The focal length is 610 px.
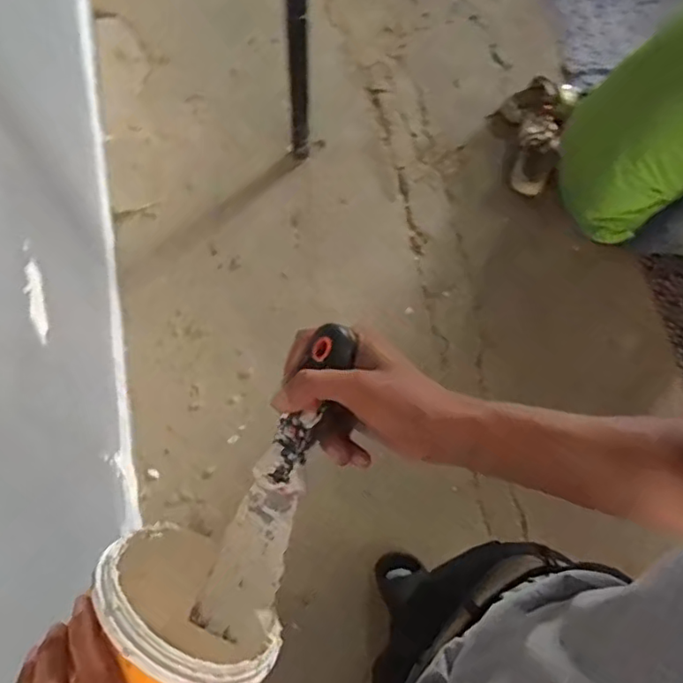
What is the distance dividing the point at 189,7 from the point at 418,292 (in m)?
1.335

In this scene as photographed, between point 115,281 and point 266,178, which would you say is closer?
point 115,281

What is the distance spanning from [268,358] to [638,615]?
1350mm

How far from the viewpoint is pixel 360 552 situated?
1.414 m

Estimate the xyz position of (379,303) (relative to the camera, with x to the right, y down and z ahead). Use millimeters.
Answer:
(106, -104, 1681)

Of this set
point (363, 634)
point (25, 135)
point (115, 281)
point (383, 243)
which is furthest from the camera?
point (383, 243)

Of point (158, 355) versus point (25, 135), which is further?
point (158, 355)

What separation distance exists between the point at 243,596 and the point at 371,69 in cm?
191.6

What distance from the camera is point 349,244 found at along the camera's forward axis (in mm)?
1722

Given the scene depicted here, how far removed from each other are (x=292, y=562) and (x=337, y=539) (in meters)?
0.118

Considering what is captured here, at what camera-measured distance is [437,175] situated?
1808mm

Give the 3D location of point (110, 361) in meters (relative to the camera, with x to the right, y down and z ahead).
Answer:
(-0.533, 0.046, 1.399)

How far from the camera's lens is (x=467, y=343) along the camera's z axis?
1721 mm

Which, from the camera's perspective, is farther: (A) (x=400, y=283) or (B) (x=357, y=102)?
(B) (x=357, y=102)

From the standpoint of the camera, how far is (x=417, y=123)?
191.4cm

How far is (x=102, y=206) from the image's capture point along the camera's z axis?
164.9 centimetres

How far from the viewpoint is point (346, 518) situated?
4.704 ft

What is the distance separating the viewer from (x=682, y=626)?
0.819ft

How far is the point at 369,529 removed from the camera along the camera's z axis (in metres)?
1.431

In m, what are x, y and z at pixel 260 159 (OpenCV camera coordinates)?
(-0.236, -0.533, 1.774)

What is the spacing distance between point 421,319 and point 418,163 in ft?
1.644

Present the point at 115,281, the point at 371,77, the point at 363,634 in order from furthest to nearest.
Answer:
1. the point at 371,77
2. the point at 115,281
3. the point at 363,634

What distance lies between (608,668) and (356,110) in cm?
197.9
